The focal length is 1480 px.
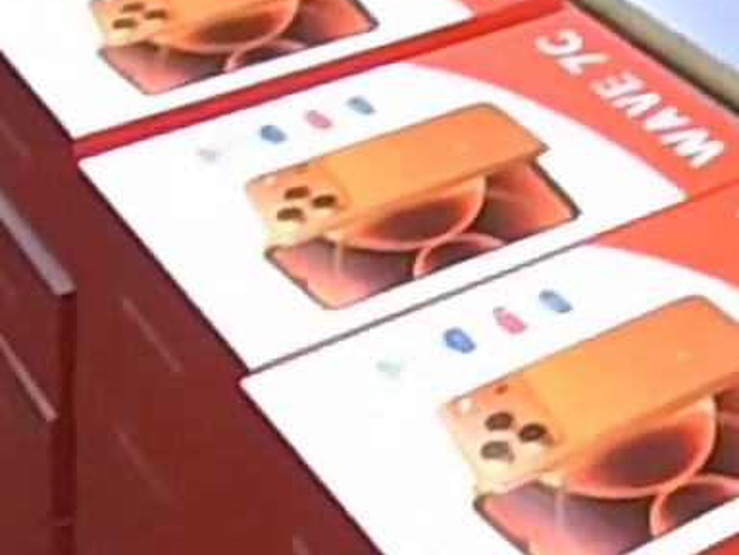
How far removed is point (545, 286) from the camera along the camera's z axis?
0.389 m

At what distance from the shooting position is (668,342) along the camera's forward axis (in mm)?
380

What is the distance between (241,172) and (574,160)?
0.307 ft

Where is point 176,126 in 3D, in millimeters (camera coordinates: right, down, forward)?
(-55, -43, 421)

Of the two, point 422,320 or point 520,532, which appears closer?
point 520,532

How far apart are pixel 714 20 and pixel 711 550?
0.488m

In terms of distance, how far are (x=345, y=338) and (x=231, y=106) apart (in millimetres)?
98

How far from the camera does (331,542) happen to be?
1.102 feet

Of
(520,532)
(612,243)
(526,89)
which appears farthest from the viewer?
(526,89)

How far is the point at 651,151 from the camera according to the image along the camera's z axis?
1.439ft

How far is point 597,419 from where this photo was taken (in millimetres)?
354

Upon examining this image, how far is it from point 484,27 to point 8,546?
14.33 inches

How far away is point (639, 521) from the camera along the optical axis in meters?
0.336

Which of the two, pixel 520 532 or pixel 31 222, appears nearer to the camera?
pixel 520 532

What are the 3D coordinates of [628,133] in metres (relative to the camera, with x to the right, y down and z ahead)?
(0.073, -0.041, 0.443)

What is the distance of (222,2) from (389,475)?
197mm

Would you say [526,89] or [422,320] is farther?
[526,89]

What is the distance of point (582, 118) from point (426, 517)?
0.163m

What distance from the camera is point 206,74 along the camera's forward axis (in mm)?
440

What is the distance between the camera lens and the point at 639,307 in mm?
390

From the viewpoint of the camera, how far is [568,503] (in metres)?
0.336

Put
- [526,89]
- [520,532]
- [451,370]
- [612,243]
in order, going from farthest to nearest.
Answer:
[526,89], [612,243], [451,370], [520,532]

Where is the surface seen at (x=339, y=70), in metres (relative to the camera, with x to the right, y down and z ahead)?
(-0.010, -0.062, 0.452)
